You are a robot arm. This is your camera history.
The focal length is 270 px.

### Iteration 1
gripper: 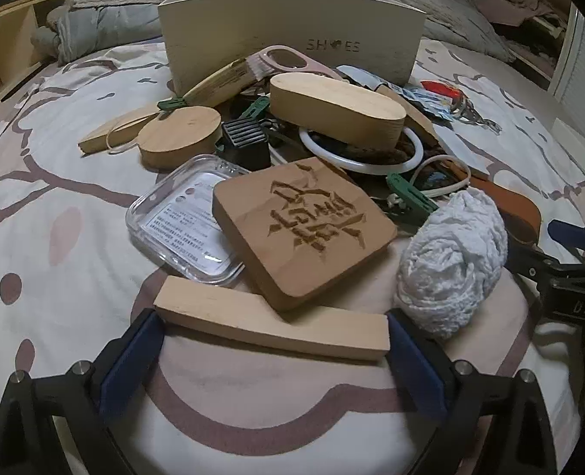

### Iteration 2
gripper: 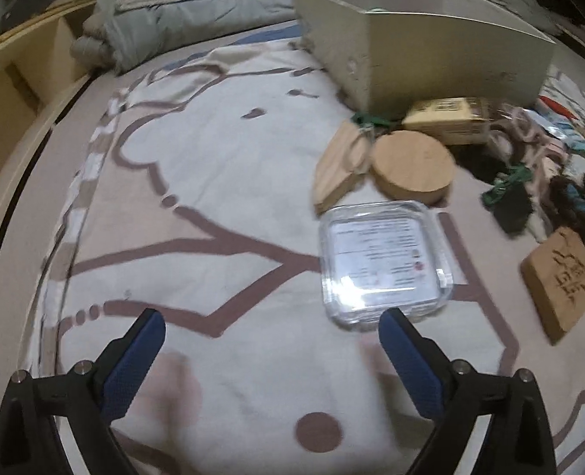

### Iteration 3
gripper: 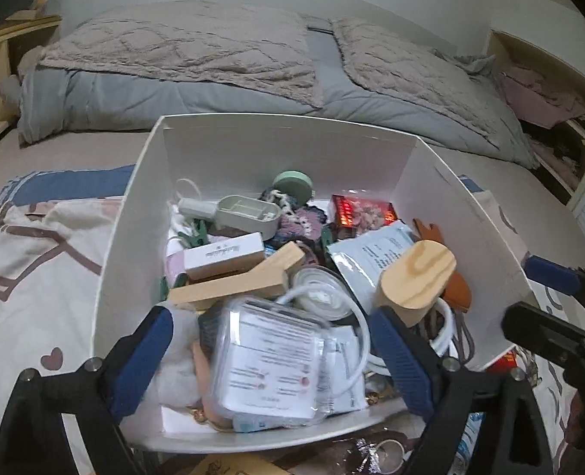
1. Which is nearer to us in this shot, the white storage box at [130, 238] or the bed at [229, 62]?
the white storage box
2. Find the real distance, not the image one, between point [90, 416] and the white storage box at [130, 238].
0.126 m
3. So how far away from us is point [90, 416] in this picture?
0.041 m
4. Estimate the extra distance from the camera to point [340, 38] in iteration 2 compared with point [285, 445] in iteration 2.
0.103 m
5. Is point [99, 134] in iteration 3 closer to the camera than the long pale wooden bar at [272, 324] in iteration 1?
no
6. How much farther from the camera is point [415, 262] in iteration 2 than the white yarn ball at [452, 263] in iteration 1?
0.065 m
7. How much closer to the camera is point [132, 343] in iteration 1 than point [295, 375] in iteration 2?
0.046 m
